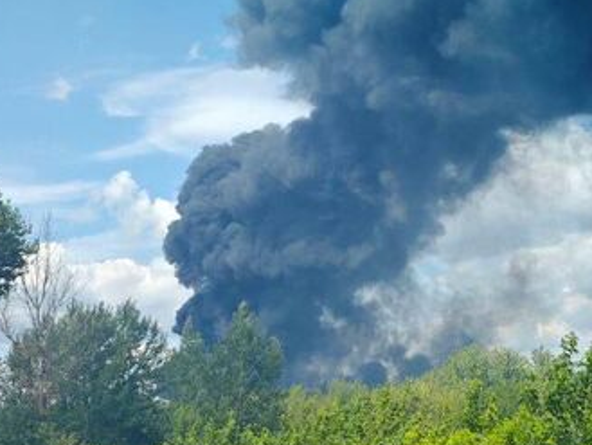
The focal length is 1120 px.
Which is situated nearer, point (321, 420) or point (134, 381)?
point (321, 420)

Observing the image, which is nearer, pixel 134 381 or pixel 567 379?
pixel 567 379

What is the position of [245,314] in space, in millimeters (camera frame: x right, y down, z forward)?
(-2621, 4823, 59716)

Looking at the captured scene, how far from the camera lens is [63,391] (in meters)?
53.3

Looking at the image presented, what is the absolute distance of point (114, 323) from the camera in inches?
2230

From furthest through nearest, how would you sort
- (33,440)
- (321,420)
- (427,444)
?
(33,440)
(321,420)
(427,444)

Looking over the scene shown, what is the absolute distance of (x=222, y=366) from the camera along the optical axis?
56.4 meters

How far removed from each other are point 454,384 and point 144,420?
20888 mm

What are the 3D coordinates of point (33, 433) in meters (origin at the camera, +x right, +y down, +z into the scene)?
(-10.95, 8.80, 48.36)

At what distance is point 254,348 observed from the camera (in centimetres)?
5736

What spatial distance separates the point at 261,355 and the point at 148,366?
567 cm

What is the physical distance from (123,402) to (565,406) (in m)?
31.3

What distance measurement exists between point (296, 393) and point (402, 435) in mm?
36847

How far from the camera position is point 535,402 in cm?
2557

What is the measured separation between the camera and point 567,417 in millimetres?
24811

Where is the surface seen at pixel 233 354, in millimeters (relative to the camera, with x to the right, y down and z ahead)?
(-3127, 6585, 57047)

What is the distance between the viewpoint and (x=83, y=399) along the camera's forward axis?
52912mm

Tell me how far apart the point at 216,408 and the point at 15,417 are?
8.93 metres

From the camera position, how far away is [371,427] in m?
30.3

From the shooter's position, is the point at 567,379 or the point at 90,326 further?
the point at 90,326

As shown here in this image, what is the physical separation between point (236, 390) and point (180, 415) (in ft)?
16.5

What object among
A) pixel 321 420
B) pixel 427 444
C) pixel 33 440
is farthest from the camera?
pixel 33 440

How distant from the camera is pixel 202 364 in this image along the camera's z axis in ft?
185
